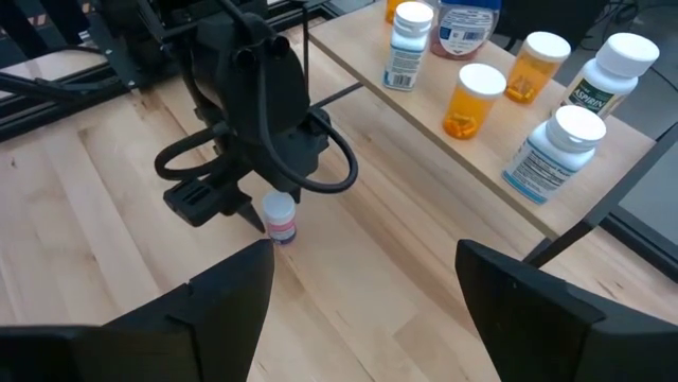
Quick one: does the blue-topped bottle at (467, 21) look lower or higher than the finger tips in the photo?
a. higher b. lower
a
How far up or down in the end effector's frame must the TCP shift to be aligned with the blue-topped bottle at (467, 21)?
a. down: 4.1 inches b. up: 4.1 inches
b
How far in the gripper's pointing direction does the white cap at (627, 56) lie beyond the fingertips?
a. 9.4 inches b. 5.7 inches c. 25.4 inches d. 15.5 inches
a
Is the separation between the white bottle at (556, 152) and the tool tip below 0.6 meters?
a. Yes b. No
a
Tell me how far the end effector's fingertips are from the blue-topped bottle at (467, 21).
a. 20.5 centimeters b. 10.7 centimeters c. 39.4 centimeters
c
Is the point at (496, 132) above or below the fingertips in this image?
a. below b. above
b
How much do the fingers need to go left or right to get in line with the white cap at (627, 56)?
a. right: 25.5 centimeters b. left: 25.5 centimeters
a
